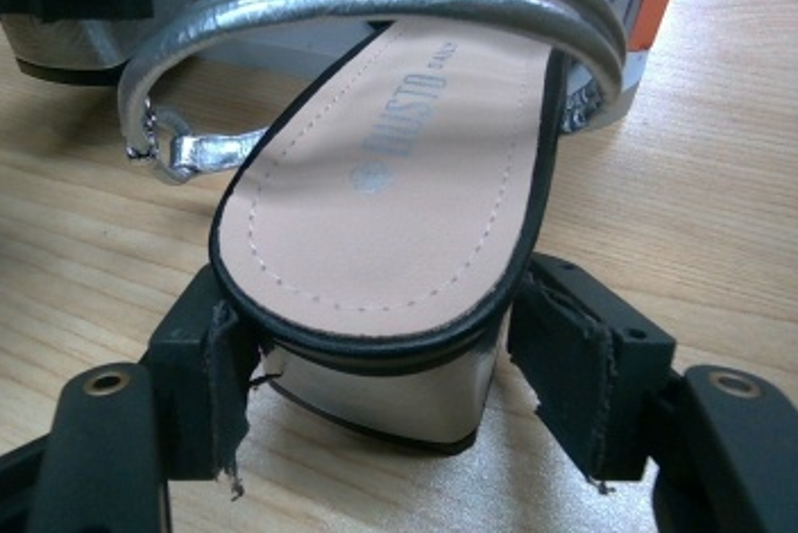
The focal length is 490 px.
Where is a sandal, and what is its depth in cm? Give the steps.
Location: (381, 207)
Edges: (130, 64), (536, 235)
Apparent size = √((536 − 130)² + (235 − 64)²) = 441 px
Physical size ≈ 7.3 cm
Depth = focal length × physical size / apparent size = 490 × 7.3 / 441 = 8.1 cm
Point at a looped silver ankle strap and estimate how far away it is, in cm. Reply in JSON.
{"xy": [563, 17], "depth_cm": 6.6}
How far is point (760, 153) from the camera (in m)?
0.142
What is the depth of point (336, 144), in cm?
8.8
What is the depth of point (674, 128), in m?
0.152
